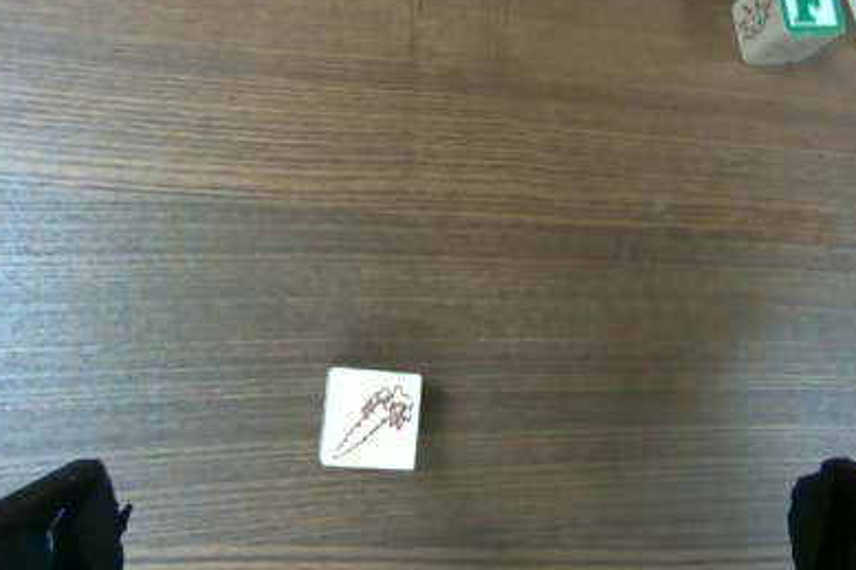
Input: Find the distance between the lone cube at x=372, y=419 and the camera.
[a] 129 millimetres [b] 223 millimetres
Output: b
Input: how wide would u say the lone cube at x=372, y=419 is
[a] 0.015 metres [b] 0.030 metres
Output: b
